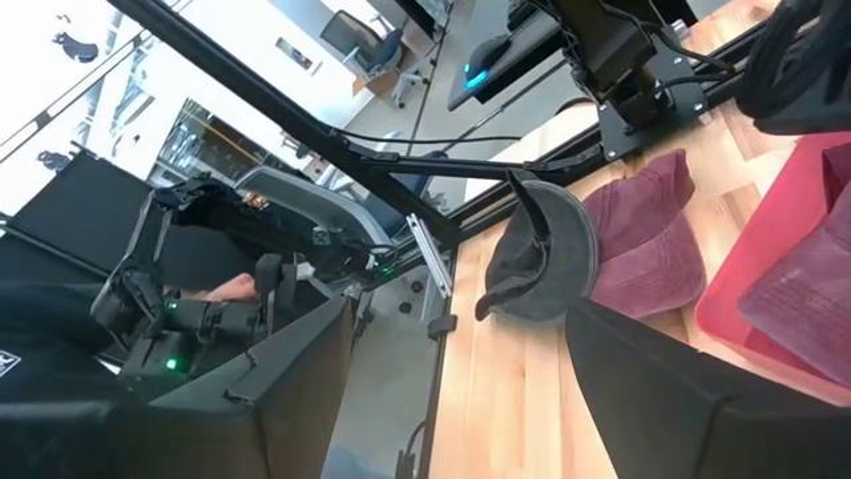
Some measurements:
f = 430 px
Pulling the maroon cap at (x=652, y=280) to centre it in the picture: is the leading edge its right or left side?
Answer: left
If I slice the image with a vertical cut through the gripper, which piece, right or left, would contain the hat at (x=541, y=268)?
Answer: right
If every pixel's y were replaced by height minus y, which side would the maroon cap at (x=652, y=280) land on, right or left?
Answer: right
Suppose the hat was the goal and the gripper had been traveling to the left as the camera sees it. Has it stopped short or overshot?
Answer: overshot
